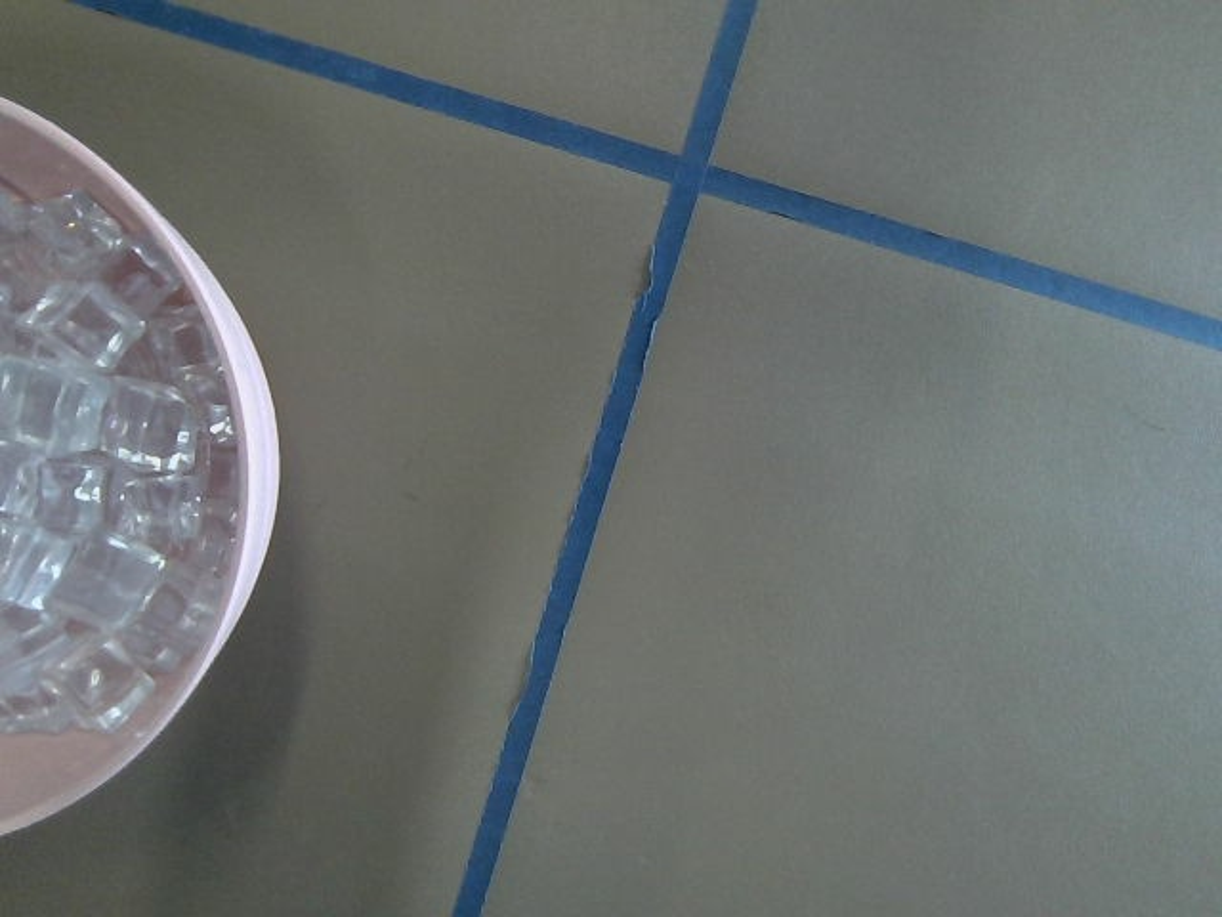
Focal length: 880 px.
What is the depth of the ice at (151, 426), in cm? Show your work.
Real size ≈ 2.5 cm
Edges: (142, 466), (162, 384)
Apparent size = √((162 − 142)² + (466 − 384)²) = 84 px
Distance from the camera = focal length × real size ÷ apparent size = 880 × 2.5 ÷ 84 = 26.2 cm
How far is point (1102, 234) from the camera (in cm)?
31.4
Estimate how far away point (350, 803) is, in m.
0.324
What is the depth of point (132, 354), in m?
0.269
